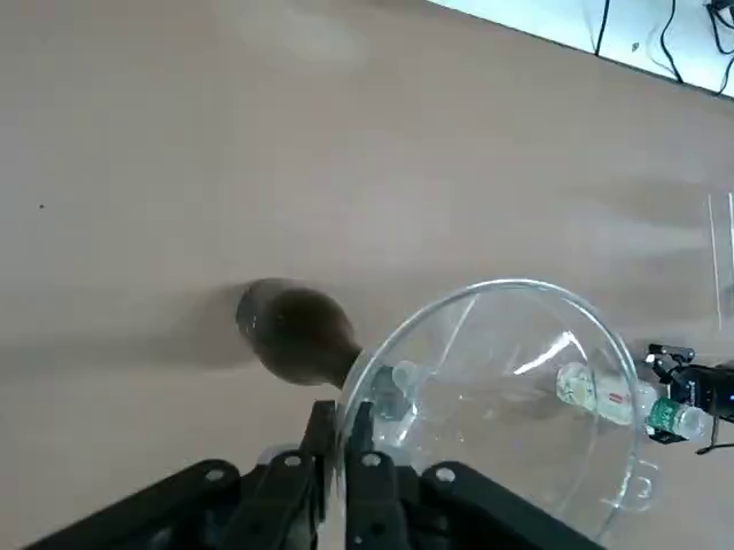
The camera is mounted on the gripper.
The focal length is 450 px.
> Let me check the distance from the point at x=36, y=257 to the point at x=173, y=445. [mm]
approx 232 millimeters
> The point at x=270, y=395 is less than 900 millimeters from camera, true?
Yes.
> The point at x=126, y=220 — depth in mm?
Approximately 443 millimeters.
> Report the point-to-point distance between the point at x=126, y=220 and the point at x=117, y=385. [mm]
I get 168 millimeters.
